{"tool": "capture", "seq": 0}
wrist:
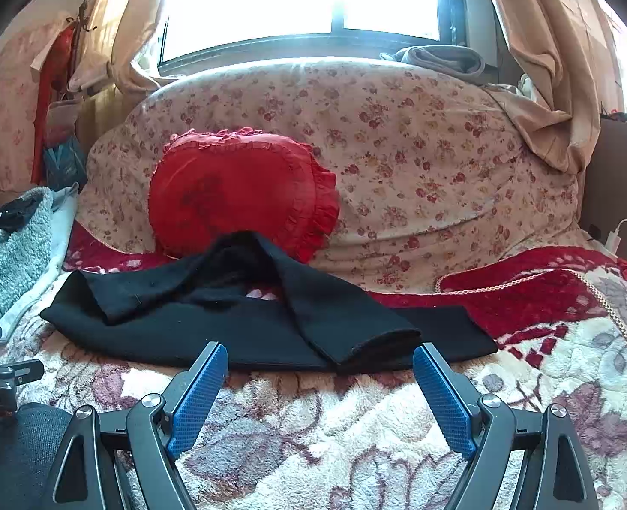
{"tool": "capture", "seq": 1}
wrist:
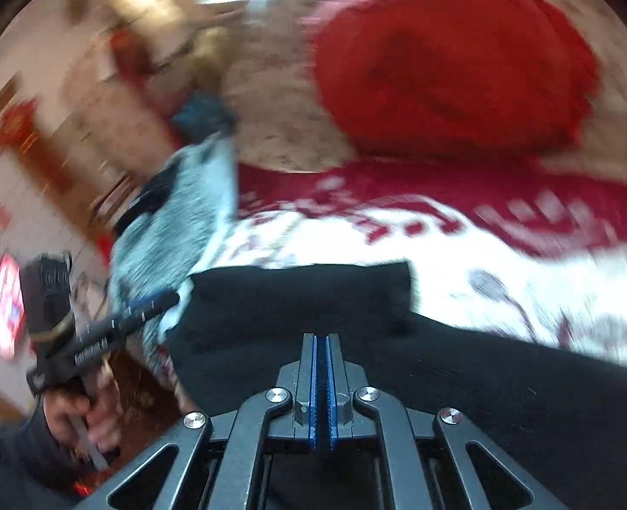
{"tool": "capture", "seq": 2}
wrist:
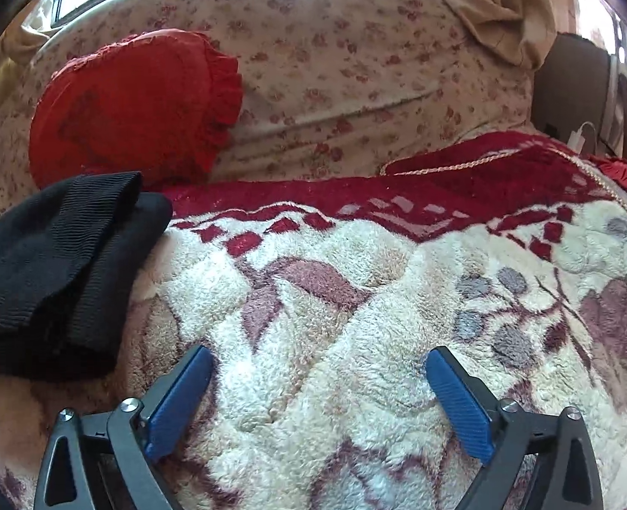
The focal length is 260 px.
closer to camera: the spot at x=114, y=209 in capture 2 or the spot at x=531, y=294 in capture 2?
The spot at x=114, y=209 in capture 2 sits closer.
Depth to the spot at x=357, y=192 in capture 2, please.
Around 24.8 cm.
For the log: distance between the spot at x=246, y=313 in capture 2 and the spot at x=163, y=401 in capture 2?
Roughly 6.3 cm in a straight line.
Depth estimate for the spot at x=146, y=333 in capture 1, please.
Roughly 39.9 cm from the viewpoint.
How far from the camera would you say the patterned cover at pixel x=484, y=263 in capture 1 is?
Somewhere near 14.3 cm.
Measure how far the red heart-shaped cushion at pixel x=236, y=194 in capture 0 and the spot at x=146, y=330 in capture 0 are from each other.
My estimate is 29.5 cm.
